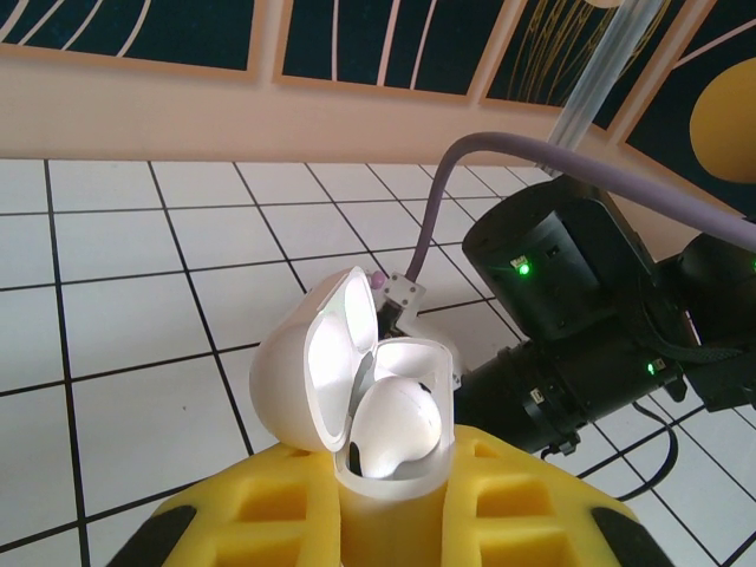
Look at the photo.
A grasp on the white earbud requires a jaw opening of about 1.5 cm.
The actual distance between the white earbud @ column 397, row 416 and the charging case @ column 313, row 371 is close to 1.6 cm.
